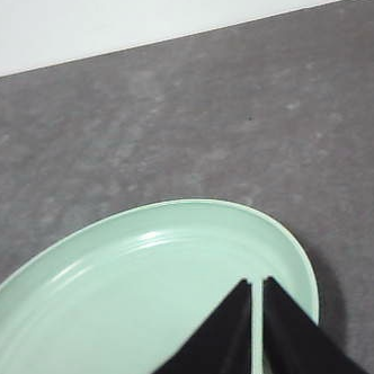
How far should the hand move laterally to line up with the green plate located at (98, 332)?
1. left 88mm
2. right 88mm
1
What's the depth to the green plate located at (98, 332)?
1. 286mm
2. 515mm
1
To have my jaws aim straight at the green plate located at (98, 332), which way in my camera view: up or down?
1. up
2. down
2
